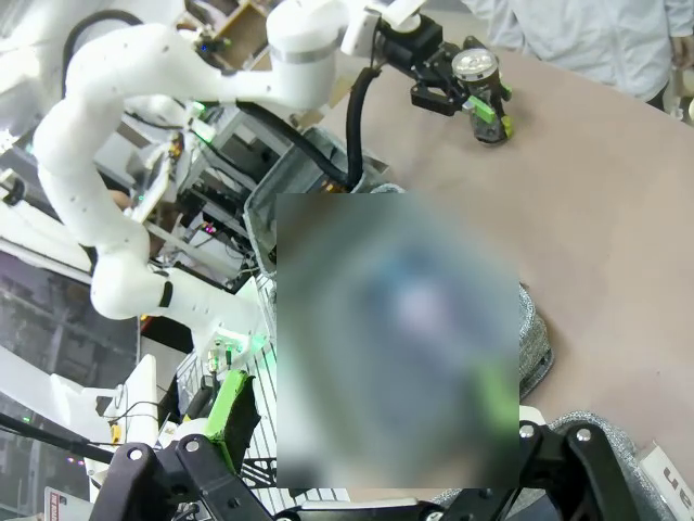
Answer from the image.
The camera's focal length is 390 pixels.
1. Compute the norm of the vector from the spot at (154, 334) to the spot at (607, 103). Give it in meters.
The spot at (154, 334) and the spot at (607, 103) are 2.197 meters apart.
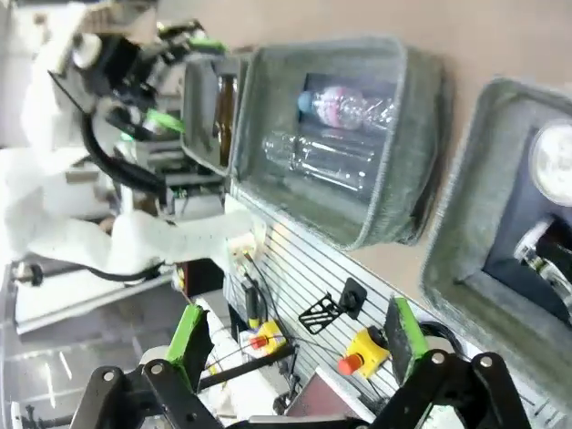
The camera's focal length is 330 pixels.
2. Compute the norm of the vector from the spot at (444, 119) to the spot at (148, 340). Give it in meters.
The spot at (444, 119) and the spot at (148, 340) are 3.641 meters apart.
